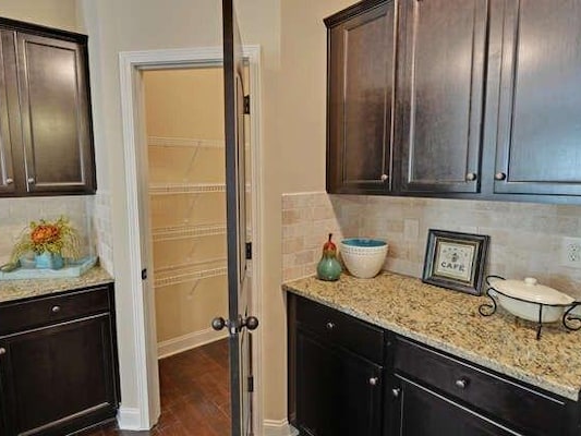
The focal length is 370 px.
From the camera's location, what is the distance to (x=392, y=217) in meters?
2.18

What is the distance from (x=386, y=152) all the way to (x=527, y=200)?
64 cm

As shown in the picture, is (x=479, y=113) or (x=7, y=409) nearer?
(x=479, y=113)

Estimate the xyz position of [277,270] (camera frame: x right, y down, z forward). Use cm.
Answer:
(-7, 28, 199)

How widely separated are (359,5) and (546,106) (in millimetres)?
1004

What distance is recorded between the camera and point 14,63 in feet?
6.41

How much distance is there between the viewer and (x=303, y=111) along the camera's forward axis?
200 cm

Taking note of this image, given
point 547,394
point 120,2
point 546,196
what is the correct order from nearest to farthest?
point 547,394 → point 546,196 → point 120,2

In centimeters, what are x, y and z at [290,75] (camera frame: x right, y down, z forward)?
(0, -73, 191)

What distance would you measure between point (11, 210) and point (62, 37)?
111 cm

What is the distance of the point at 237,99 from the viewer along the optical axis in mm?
1354

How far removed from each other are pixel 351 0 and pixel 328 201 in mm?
1118

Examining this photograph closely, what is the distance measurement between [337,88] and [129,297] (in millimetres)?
1664

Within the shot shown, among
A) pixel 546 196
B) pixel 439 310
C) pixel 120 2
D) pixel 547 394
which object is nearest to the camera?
pixel 547 394

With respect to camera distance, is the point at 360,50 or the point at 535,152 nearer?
the point at 535,152

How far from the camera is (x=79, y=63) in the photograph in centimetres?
213

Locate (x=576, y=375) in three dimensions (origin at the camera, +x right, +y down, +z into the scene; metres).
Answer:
(0.82, 0.46, 1.12)

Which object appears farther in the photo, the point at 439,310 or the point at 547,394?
the point at 439,310

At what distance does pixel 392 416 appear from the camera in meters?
1.56

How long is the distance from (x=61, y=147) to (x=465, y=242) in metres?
2.29

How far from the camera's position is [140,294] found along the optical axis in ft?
6.86

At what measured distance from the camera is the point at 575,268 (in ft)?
5.09

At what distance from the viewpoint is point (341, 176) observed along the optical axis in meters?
2.06
